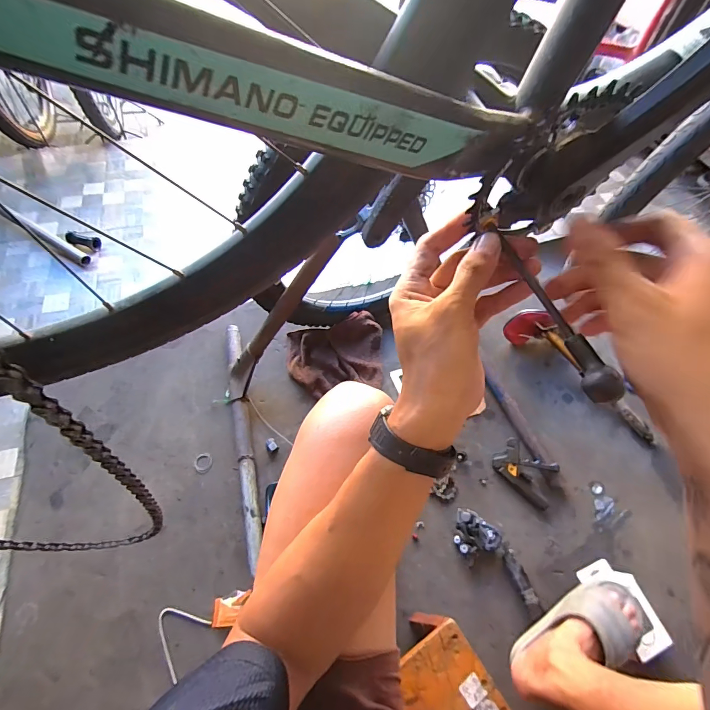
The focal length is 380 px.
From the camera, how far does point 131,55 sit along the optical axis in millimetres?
98

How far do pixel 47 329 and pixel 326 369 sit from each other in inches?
30.01

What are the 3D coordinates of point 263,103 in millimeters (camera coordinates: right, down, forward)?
(-30, -83, 125)

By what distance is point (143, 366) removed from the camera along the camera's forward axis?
1.001m

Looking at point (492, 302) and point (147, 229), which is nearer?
point (492, 302)

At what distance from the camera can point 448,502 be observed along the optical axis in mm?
881

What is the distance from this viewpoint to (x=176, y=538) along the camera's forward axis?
80.4 centimetres

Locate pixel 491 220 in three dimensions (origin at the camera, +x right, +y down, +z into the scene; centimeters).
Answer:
(9.9, -9.8, 27.3)

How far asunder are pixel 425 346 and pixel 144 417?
0.892 metres

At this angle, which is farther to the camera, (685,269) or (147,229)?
(147,229)

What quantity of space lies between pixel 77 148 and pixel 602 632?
229.7 centimetres

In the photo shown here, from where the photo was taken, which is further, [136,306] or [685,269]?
[136,306]

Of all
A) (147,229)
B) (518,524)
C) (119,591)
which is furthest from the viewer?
(147,229)

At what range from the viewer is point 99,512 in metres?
0.778

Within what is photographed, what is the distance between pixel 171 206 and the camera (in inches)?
65.29

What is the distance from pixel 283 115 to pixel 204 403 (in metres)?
0.938

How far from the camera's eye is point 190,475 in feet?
2.825

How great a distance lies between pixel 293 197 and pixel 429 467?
21.0 cm

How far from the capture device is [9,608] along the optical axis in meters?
0.694

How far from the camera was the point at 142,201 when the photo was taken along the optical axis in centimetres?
148.3

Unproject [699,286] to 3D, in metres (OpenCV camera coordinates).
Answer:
(0.180, -0.036, 0.197)

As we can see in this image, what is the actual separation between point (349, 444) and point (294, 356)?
67.7 cm

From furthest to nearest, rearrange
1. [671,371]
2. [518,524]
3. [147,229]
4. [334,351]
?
1. [147,229]
2. [334,351]
3. [518,524]
4. [671,371]
